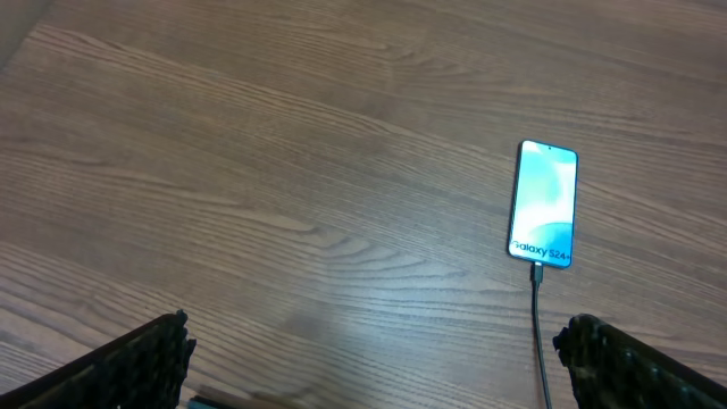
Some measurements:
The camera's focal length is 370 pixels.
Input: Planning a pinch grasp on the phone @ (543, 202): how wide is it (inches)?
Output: 2.9 inches
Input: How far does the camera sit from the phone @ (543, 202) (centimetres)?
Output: 45.6 centimetres
